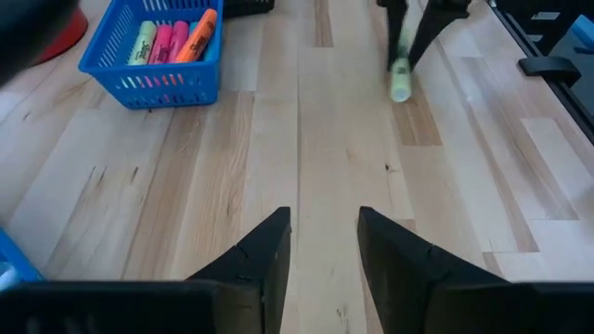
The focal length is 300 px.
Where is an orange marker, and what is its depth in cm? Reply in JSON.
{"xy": [207, 24], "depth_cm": 31.8}
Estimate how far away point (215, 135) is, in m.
0.277
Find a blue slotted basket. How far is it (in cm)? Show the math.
Position in the image: (168, 84)
Opposite edges: (84, 54), (220, 54)
Apparent span = 220 − 84 = 136 px
Actual span ≈ 11.3 cm
Distance from the camera = focal length × actual span / apparent span = 300 × 11.3 / 136 = 24.9 cm
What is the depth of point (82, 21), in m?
0.370
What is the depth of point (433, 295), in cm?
5.9
